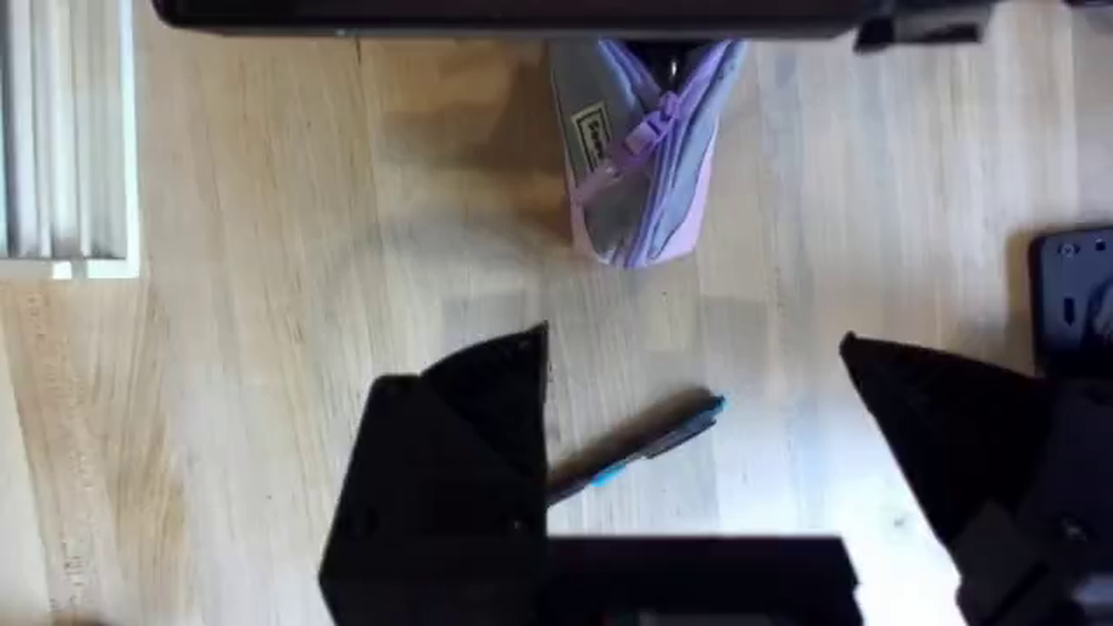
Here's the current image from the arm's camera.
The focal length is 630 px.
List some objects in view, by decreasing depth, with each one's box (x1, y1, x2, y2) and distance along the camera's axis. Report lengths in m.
blue pen: [548, 395, 727, 506], 0.377 m
black smartphone: [1028, 228, 1113, 377], 0.370 m
white plastic tray: [0, 0, 141, 280], 0.352 m
gray purple pencil case: [548, 40, 746, 268], 0.280 m

